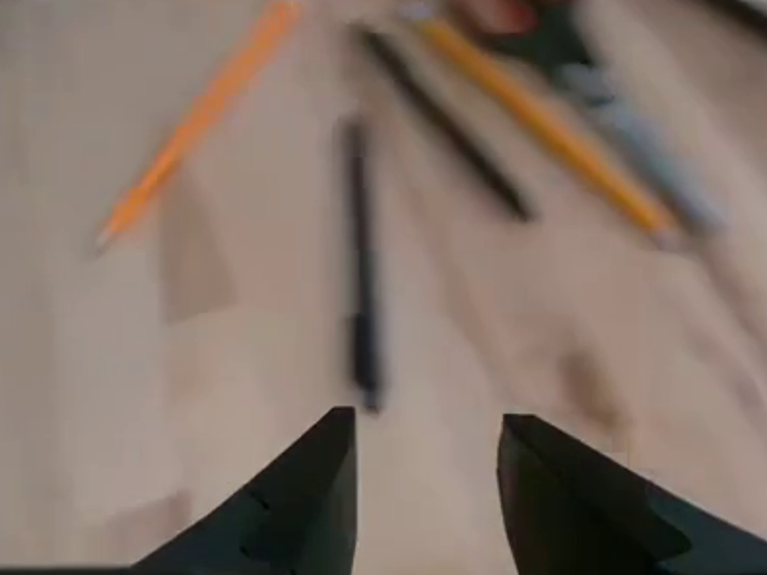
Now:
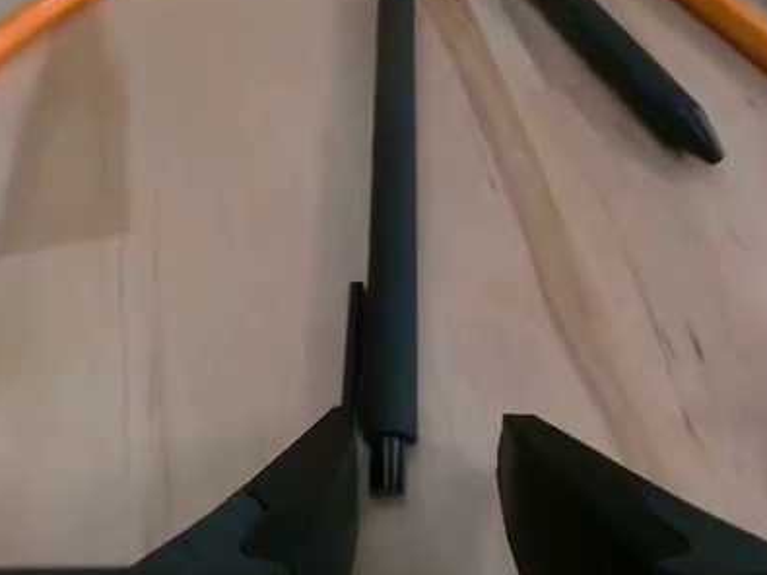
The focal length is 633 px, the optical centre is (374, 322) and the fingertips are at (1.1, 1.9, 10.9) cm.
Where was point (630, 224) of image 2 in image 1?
[492, 261]
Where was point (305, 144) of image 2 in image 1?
[317, 238]
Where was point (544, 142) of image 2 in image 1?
[446, 221]
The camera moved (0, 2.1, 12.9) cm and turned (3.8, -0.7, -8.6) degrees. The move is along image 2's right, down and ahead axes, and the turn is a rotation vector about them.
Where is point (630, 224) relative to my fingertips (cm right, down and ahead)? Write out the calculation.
Match in image 1: (492, 261)
Lens distortion: small
With the camera's turn undone = (492, 261) rotated by (-3.8, 0.7, 8.6) degrees = (504, 322)
Parallax in x = 504 - 630 = -126 px
Pixels from centre = 504 - 374 = 130 px
Depth = (focal length * move right - pixels from centre * move ahead) / parallax = (633 * 0 - 130 * 12.9) / (-126) = (0 - 1677) / (-126) = -1677 / (-126) = 13.3 cm
Right of the camera = (x - centre x) * depth / focal length = (630 - 374) * 13.3 / 633 = 5.4 cm
Down from the camera = (y - centre y) * depth / focal length = (224 - 322) * 13.3 / 633 = -2.1 cm
Offset = (right, down, depth) - fingertips = (5.4, -2.1, 13.3) - (1.1, 1.9, 10.9) = (4.3, -4.0, 2.4) cm
If I closed now, would that point be between the fingertips? no
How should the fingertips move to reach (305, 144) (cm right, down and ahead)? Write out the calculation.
Match in image 1: (317, 238)
Lens distortion: small
With the camera's turn undone = (317, 238) rotated by (-3.8, 0.7, 8.6) degrees = (335, 273)
Parallax in y = 273 - 144 = 129 px
Pixels from centre = 273 - 322 = -49 px
Depth = (focal length * move down - pixels from centre * move ahead) / parallax = (633 * 2.1 - (-49) * 12.9) / 129 = (1329.3 - (-632.1)) / 129 = 1961.4 / 129 = 15.2 cm
Right of the camera = (x - centre x) * depth / focal length = (305 - 374) * 15.2 / 633 = -1.7 cm
Down from the camera = (y - centre y) * depth / focal length = (144 - 322) * 15.2 / 633 = -4.3 cm
Offset = (right, down, depth) - fingertips = (-1.7, -4.3, 15.2) - (1.1, 1.9, 10.9) = (-2.8, -6.2, 4.3) cm
If I closed now, would that point be between the fingertips? no
